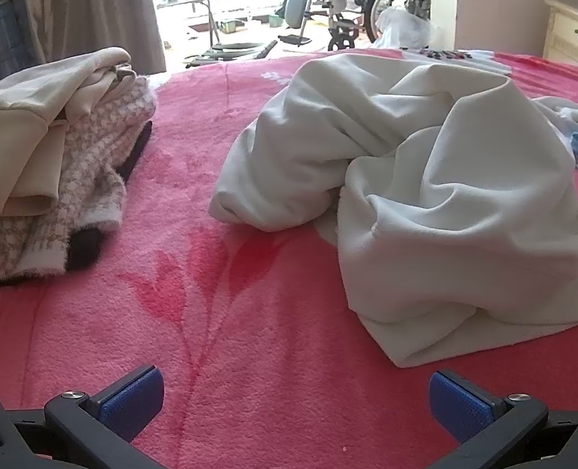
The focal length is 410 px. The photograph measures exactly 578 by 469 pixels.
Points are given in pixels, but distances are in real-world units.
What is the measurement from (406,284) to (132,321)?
7.28 inches

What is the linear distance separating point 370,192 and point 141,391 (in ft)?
0.665

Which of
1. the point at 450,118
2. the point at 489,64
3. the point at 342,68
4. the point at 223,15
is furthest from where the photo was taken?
the point at 223,15

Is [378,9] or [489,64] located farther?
[378,9]

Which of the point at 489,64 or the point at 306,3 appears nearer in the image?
the point at 489,64

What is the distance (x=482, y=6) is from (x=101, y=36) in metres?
1.414

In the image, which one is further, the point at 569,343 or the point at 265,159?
the point at 265,159

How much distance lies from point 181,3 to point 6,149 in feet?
5.427

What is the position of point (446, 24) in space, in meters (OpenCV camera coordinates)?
(0.636, -0.881, 1.469)

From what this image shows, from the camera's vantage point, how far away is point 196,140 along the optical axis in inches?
18.61

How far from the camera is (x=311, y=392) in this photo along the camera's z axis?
0.736 feet

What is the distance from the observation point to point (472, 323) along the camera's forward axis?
245 millimetres

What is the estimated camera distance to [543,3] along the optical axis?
1235mm

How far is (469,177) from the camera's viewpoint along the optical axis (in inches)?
8.80

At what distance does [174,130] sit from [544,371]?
0.463 meters

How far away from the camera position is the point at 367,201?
25.6 centimetres

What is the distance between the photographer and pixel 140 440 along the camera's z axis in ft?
0.674

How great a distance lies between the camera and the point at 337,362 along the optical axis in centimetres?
23.8

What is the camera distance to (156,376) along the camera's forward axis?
0.127 meters

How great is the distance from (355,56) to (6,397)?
412 mm

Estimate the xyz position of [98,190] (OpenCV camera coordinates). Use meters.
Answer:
(-0.177, -0.044, 0.358)

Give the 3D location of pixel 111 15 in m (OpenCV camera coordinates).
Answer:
(-0.610, -0.771, 1.199)

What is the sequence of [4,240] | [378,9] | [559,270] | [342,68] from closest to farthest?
[559,270]
[4,240]
[342,68]
[378,9]
